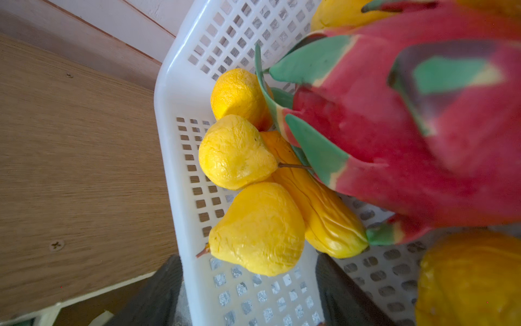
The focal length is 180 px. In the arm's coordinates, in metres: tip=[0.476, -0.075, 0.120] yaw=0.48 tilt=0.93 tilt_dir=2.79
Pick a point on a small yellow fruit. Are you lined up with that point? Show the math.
Small yellow fruit: at (237, 162)
Where the gripper would land, going straight down: (258, 258)
Gap right in the picture ≈ -0.017 m
Gap up in the picture ≈ 0.053 m
Picture right, in the arm's axes = (cos(yaw), sin(yaw)) = (cos(0.48), sin(0.48)) = (0.887, 0.462)
Picture up, in the arm's axes = (-sin(yaw), cos(yaw)) = (-0.462, 0.887)
Move = gap right × picture right + gap up × picture up = -0.017 × (0.887, 0.462) + 0.053 × (-0.462, 0.887) = (-0.040, 0.039) m
New position = tip + move = (0.476, -0.075) + (-0.040, 0.039) = (0.436, -0.036) m
Distance to move = √((-0.040)² + 0.039²) = 0.056 m
Lined up (within 0.02 m)? 0.056 ≥ 0.02, so no
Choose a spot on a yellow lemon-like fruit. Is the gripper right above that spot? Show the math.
Yellow lemon-like fruit: at (256, 238)
Where the gripper would land, going straight down: (258, 258)
Gap right in the picture ≈ -0.002 m
Gap up in the picture ≈ 0.010 m
Picture right, in the arm's axes = (cos(yaw), sin(yaw)) = (cos(0.48), sin(0.48)) = (0.887, 0.462)
Picture up, in the arm's axes = (-sin(yaw), cos(yaw)) = (-0.462, 0.887)
Move = gap right × picture right + gap up × picture up = -0.002 × (0.887, 0.462) + 0.010 × (-0.462, 0.887) = (-0.006, 0.008) m
New position = tip + move = (0.476, -0.075) + (-0.006, 0.008) = (0.470, -0.067) m
Distance to move = √((-0.006)² + 0.008²) = 0.010 m
Lined up (within 0.02 m)? 0.010 < 0.02, so yes
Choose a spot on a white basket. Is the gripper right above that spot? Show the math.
White basket: at (232, 297)
Where the gripper would land, going straight down: (258, 258)
Gap right in the picture ≈ -0.028 m
Gap up in the picture ≈ -0.030 m
Picture right, in the arm's axes = (cos(yaw), sin(yaw)) = (cos(0.48), sin(0.48)) = (0.887, 0.462)
Picture up, in the arm's axes = (-sin(yaw), cos(yaw)) = (-0.462, 0.887)
Move = gap right × picture right + gap up × picture up = -0.028 × (0.887, 0.462) + (-0.030) × (-0.462, 0.887) = (-0.011, -0.040) m
New position = tip + move = (0.476, -0.075) + (-0.011, -0.040) = (0.465, -0.115) m
Distance to move = √((-0.011)² + (-0.040)²) = 0.041 m
Lined up (within 0.02 m)? 0.041 ≥ 0.02, so no
